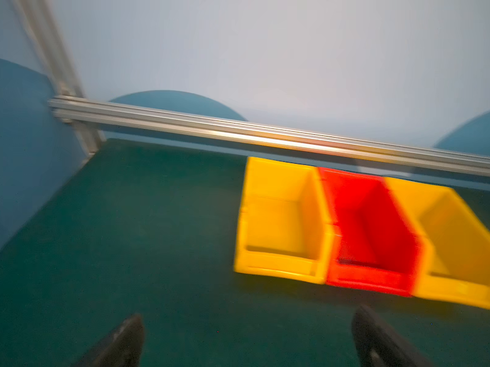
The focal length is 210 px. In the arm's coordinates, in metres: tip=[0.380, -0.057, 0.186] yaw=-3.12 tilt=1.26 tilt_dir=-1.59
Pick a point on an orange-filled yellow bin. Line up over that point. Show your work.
Orange-filled yellow bin: at (285, 239)
Going straight down, the gripper lands: below the picture
Gap right in the picture: about 0.094 m
Gap up in the picture: about 0.167 m
Picture right, in the arm's axes = (cos(yaw), sin(yaw)) = (cos(-3.12), sin(-3.12)) = (-1.000, -0.022)
Picture up, in the arm's axes = (-sin(yaw), cos(yaw)) = (0.022, -1.000)
Move = gap right * picture right + gap up * picture up = 0.094 * (-1.000, -0.022) + 0.167 * (0.022, -1.000) = (-0.090, -0.169) m
New position = tip + move = (0.380, -0.057) + (-0.090, -0.169) = (0.290, -0.226) m
Distance to move = sqrt((-0.090)^2 + (-0.169)^2) = 0.191 m
Lined up to begin with (within 0.02 m)? 0.191 >= 0.02, so no
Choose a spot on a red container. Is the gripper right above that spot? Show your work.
Red container: at (375, 253)
Going straight down, the gripper lands: below the picture
Gap right in the picture: about 0.234 m
Gap up in the picture: about 0.144 m
Picture right, in the arm's axes = (cos(yaw), sin(yaw)) = (cos(-3.12), sin(-3.12)) = (-1.000, -0.022)
Picture up, in the arm's axes = (-sin(yaw), cos(yaw)) = (0.022, -1.000)
Move = gap right * picture right + gap up * picture up = 0.234 * (-1.000, -0.022) + 0.144 * (0.022, -1.000) = (-0.231, -0.149) m
New position = tip + move = (0.380, -0.057) + (-0.231, -0.149) = (0.149, -0.206) m
Distance to move = sqrt((-0.231)^2 + (-0.149)^2) = 0.275 m
Lined up (within 0.02 m)? 0.275 >= 0.02, so no
